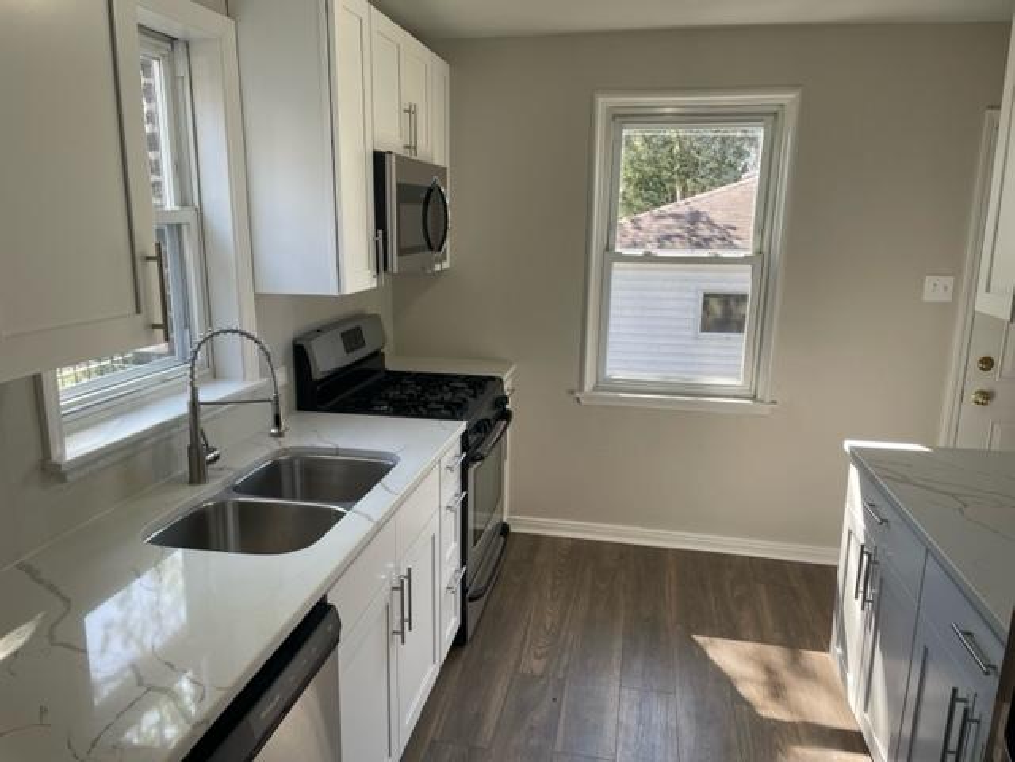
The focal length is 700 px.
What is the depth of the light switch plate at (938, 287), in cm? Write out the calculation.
Endpoints: (922, 289), (953, 289)
True size ≈ 13.4 cm
Apparent size = 953 − 922 = 31 px
Distance from the camera = focal length × true size ÷ apparent size = 700 × 13.4 ÷ 31 = 302.6 cm
